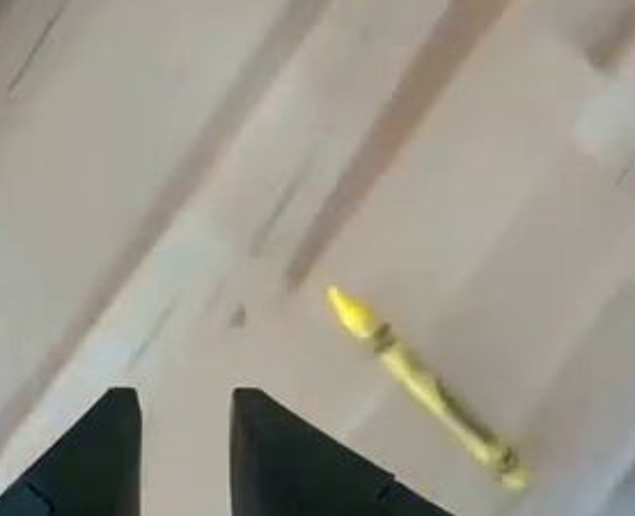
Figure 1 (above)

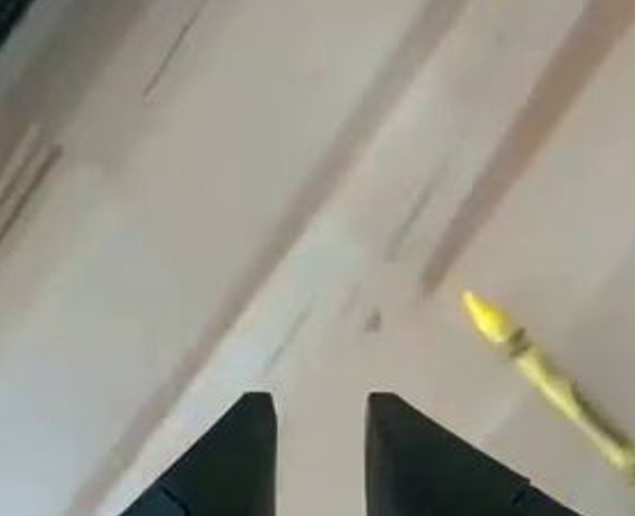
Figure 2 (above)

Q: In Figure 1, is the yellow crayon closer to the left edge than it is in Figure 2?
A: Yes.
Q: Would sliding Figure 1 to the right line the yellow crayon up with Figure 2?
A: Yes.
